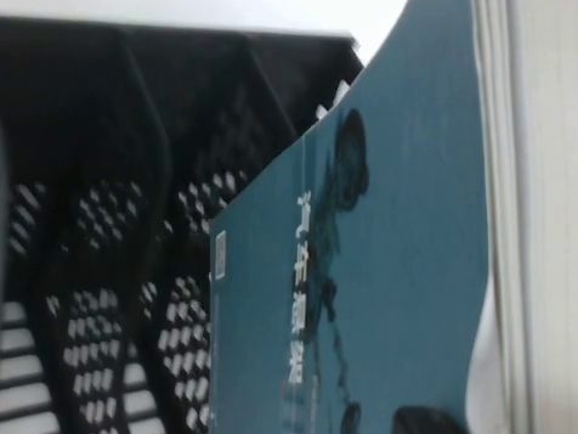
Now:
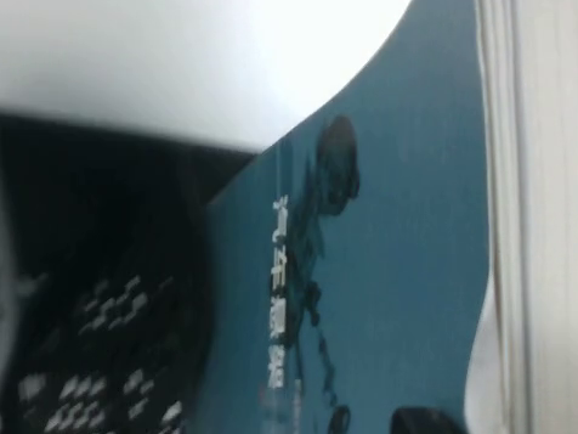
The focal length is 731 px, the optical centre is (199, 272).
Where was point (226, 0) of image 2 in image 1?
out of view
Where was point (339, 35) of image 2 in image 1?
out of view
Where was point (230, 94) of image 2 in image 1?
out of view
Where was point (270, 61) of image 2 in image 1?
out of view
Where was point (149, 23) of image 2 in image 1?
out of view
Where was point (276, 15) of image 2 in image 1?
out of view
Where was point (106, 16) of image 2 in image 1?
out of view
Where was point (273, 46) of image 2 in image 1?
out of view
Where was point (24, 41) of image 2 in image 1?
out of view
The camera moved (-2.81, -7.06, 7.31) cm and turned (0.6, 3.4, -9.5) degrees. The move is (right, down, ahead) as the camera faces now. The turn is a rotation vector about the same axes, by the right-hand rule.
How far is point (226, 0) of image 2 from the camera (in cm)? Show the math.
Same point in image 1: out of view, so can't triangulate
Depth by eye ≈ 26.6 cm
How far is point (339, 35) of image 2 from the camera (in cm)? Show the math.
Same point in image 1: out of view, so can't triangulate
Depth by eye ≈ 29.7 cm
